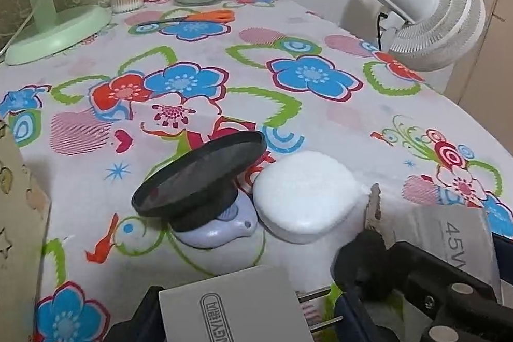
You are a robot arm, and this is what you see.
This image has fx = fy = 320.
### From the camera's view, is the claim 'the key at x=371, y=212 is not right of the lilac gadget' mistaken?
yes

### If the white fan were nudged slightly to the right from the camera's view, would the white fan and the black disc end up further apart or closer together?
further apart

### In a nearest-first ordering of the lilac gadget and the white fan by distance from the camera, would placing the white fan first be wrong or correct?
wrong

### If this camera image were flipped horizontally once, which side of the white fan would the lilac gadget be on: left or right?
right

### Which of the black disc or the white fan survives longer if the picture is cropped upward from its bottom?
the white fan

